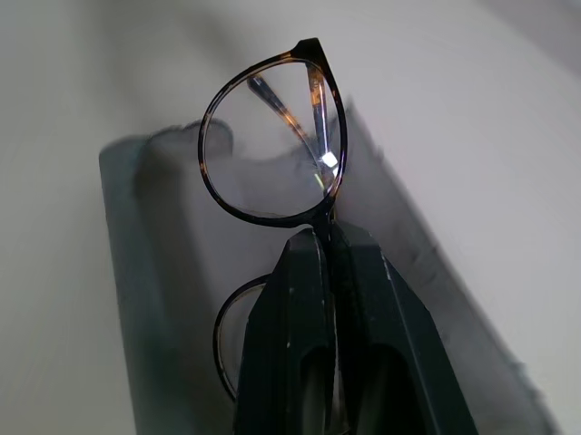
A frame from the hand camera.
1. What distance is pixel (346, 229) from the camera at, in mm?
Roughly 86 millimetres
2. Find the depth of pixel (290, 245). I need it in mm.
Roughly 82 millimetres
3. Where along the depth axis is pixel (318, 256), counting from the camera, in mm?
Roughly 76 millimetres
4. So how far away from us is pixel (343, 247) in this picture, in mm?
Roughly 77 millimetres
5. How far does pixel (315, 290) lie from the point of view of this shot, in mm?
Roughly 66 millimetres
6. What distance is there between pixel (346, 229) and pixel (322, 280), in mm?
Roughly 20 millimetres
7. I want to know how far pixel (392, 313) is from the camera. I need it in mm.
Roughly 62 millimetres
